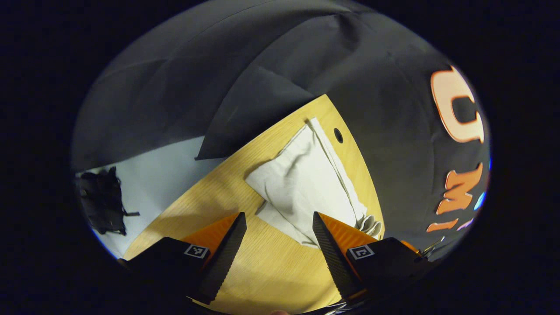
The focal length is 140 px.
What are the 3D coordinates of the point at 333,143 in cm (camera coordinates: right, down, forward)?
(15.8, -5.4, 38.0)

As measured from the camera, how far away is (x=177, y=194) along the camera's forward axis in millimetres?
645

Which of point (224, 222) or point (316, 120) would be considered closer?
point (224, 222)

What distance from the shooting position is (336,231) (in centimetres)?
10.0

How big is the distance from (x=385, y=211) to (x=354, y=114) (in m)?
0.720

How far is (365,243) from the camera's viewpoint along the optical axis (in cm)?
7.2

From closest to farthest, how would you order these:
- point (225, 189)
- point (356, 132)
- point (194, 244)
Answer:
point (194, 244) → point (225, 189) → point (356, 132)

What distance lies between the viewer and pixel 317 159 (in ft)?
0.953

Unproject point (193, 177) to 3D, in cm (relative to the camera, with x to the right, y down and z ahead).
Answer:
(-51.9, 11.9, 72.9)

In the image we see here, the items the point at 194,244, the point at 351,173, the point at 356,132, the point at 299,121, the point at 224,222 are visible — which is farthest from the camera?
the point at 356,132

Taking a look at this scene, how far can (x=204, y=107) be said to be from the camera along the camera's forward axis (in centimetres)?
46.1

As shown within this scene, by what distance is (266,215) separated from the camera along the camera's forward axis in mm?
188

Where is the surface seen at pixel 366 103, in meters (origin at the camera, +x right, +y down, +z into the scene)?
(0.328, -0.243, 0.409)

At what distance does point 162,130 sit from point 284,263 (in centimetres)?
66.2

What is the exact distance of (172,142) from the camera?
1.927 ft

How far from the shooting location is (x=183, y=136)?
60.5 cm

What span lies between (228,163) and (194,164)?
0.723 meters

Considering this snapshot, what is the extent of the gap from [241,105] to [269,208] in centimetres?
45.9

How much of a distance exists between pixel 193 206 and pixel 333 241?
0.504 ft

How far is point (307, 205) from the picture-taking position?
23.0 centimetres

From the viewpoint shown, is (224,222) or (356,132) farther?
(356,132)

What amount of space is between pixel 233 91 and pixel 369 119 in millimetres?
532

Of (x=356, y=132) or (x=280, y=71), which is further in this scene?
(x=356, y=132)
